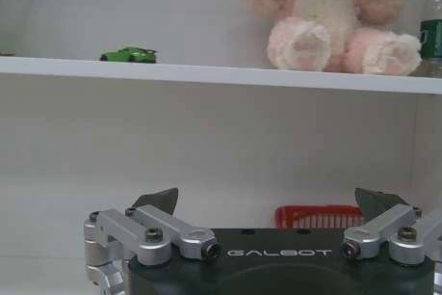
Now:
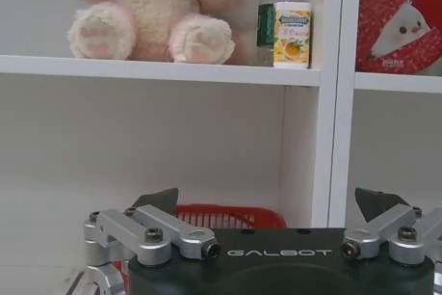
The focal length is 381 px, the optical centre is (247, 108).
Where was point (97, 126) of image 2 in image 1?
[242, 131]
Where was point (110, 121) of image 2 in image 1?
[254, 127]
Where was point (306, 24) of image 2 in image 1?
out of view
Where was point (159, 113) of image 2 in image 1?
[300, 119]
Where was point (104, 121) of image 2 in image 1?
[248, 127]
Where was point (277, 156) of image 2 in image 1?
[408, 160]
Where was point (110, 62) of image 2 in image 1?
[330, 74]
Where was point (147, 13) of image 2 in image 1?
[326, 28]
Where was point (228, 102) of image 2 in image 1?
[364, 109]
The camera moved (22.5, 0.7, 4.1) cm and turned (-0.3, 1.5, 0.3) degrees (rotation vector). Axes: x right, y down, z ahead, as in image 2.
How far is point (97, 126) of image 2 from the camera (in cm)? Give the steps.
Same point in image 1: (242, 131)
Lens distortion: small
Without the rotation = (242, 131) rotated by (0.3, -1.5, -0.3) degrees = (232, 129)
Disparity in x = 232 − 97 = 135 px
Pixels from centre = 232 − 247 = -15 px
Depth = (focal length × move right − pixels from centre × move ahead) / disparity = (381 × 22.5 − (-15) × 4.1) / 135 = (8572.5 − (-61.5)) / 135 = 8634 / 135 = 64.0 cm
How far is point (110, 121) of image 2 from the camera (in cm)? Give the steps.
Same point in image 1: (254, 127)
Lens distortion: small
Without the rotation = (254, 127) rotated by (0.3, -1.5, -0.3) degrees = (244, 125)
Disparity in x = 244 − 110 = 134 px
Pixels from centre = 244 − 247 = -3 px
Depth = (focal length × move right − pixels from centre × move ahead) / disparity = (381 × 22.5 − (-3) × 4.1) / 134 = (8572.5 − (-12.3)) / 134 = 8584.8 / 134 = 64.1 cm
